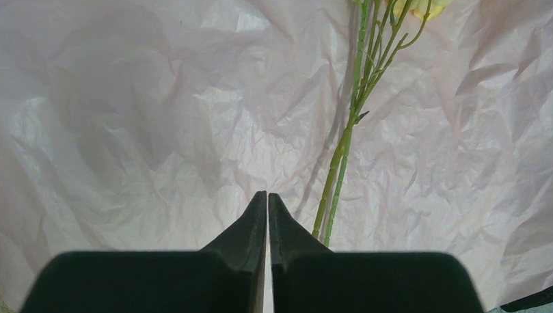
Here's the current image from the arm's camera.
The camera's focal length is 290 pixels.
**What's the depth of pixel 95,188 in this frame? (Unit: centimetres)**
Pixel 95,188 sits about 19 centimetres away.

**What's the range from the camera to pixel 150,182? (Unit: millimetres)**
Looks like 207 millimetres.

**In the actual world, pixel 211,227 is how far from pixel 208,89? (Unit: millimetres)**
roughly 108 millimetres

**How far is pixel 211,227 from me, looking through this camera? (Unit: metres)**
Depth: 0.23 metres.

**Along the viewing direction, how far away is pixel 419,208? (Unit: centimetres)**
Its depth is about 30 centimetres.

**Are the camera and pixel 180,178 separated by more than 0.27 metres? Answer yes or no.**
No

